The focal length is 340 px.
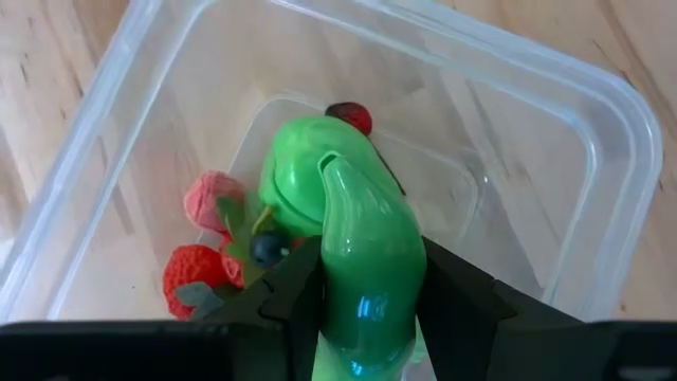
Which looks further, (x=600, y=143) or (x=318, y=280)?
(x=600, y=143)

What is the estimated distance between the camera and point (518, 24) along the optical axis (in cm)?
17.3

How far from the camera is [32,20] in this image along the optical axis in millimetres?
180

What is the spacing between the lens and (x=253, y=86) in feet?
0.57

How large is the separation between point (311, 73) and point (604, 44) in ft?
0.49

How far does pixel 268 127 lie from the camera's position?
0.17 metres

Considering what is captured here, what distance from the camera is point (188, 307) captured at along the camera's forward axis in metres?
0.14

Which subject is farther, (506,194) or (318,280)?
(506,194)

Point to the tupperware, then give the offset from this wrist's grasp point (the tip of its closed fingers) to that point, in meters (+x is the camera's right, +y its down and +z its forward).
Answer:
(592, 127), offset (0.115, -0.052, 0.059)

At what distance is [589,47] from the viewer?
0.563 feet

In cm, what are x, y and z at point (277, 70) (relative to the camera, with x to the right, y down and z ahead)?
(-3.3, -6.3, 17.5)

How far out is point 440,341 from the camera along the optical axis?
80 millimetres

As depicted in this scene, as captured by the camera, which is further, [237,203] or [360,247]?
[237,203]

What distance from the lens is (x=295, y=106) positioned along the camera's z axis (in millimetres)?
173

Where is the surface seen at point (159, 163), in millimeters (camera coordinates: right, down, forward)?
(-94, -16, 176)

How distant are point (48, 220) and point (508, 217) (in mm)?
234

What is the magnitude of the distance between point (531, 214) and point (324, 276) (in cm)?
12.6

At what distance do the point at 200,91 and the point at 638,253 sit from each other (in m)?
0.23
